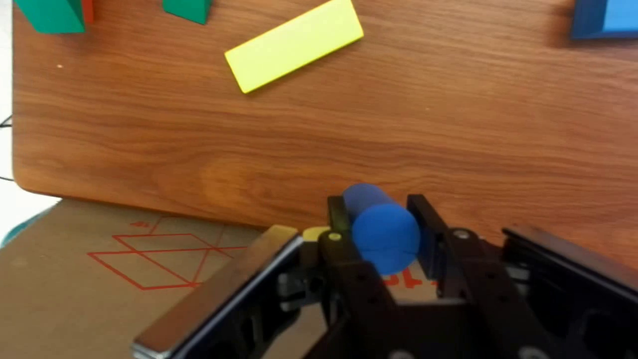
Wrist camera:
camera to point (469, 63) distance pls
No need to be exact.
Somewhere near 27 cm.
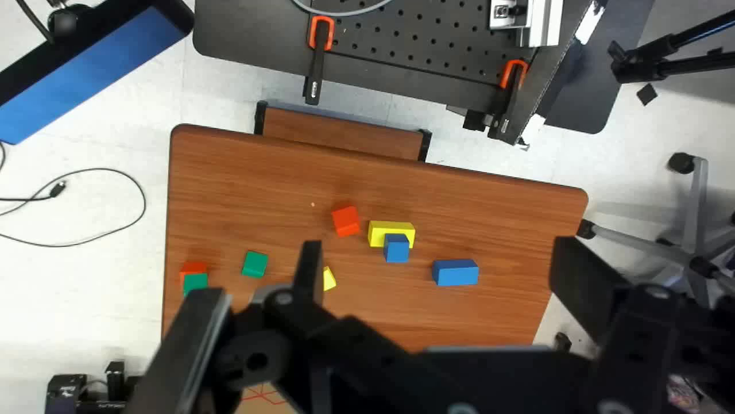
camera to point (70, 353) distance pls
No need to be exact.
Somewhere near 149 cm.
